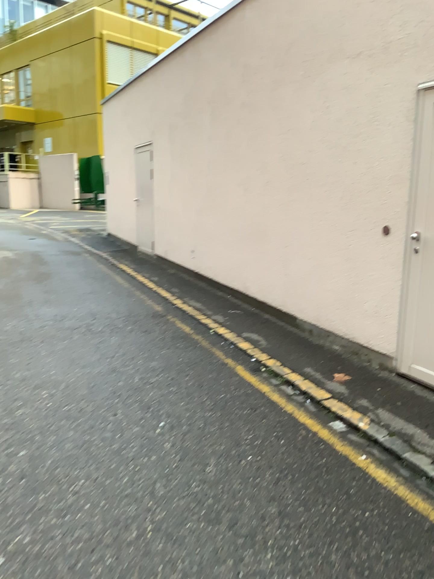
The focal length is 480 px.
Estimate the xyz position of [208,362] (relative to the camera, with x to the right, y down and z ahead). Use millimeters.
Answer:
(-68, 664, 4051)

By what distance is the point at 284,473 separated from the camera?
8.28 feet

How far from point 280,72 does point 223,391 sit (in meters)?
3.24

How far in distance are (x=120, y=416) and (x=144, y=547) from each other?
115 cm

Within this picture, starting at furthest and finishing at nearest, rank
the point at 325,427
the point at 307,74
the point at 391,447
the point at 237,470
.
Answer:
the point at 307,74 > the point at 325,427 > the point at 391,447 > the point at 237,470

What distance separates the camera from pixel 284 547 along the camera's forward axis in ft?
6.55

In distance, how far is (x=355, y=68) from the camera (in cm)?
385

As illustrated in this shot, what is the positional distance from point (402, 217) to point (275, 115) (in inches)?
79.0

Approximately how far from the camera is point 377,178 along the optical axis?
3693mm

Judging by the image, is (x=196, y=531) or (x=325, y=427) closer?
(x=196, y=531)

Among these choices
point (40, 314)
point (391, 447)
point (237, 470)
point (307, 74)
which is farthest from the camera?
point (40, 314)

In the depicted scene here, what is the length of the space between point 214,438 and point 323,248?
2205 millimetres

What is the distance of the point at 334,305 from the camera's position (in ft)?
14.0

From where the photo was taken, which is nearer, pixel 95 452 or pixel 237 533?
pixel 237 533

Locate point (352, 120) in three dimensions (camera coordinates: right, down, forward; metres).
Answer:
(1.11, -1.33, 3.91)

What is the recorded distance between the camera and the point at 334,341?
437cm

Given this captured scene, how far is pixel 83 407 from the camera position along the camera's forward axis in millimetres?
3111

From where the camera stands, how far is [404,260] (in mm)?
3506

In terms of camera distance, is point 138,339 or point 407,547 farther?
point 138,339

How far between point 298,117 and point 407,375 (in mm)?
2552

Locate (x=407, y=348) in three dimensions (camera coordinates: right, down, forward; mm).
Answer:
(1427, 487, 3592)

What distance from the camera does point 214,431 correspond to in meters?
2.91

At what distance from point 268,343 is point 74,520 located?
267cm
